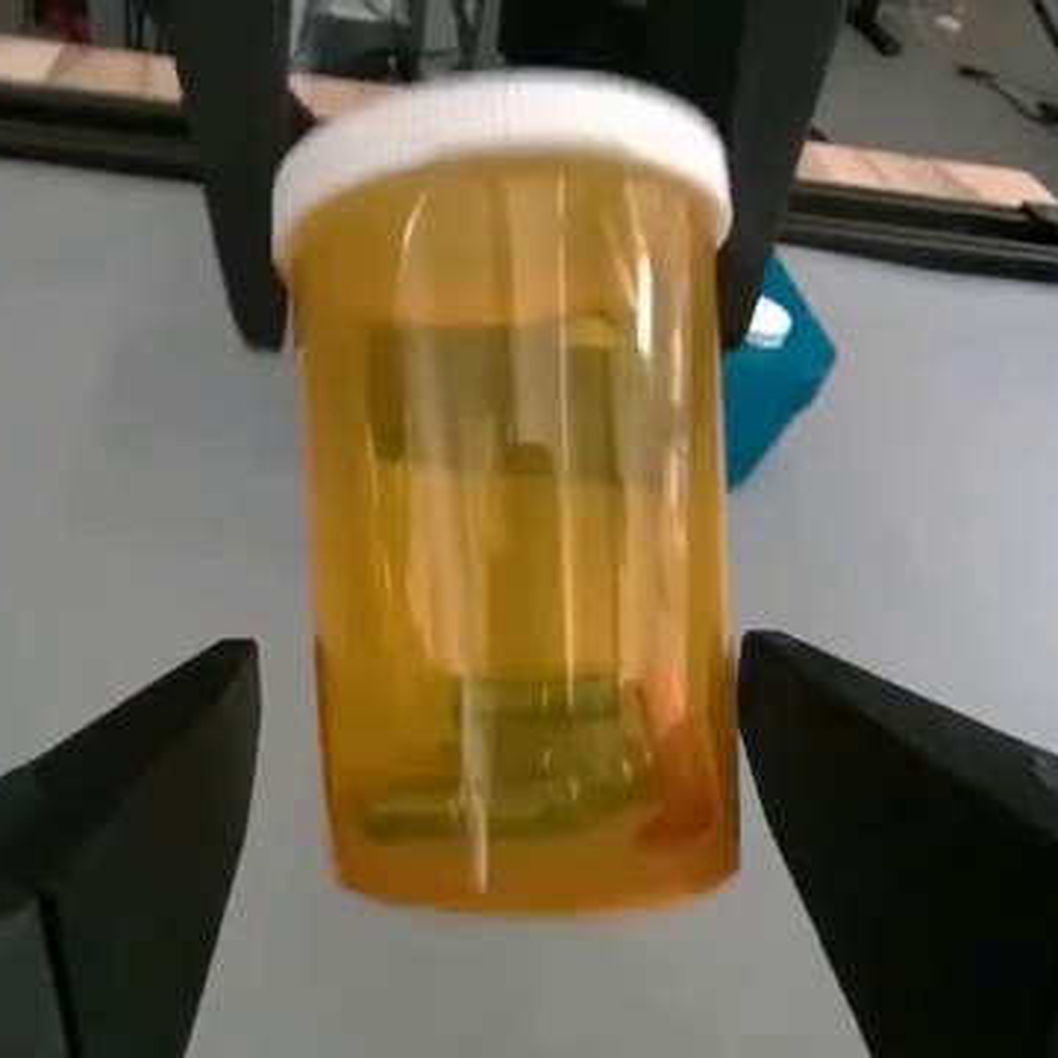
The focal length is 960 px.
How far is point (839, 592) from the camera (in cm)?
35.7
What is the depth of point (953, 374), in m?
0.479
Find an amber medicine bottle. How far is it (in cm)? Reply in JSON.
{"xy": [509, 504], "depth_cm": 8.2}
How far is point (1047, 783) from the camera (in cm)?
7.1
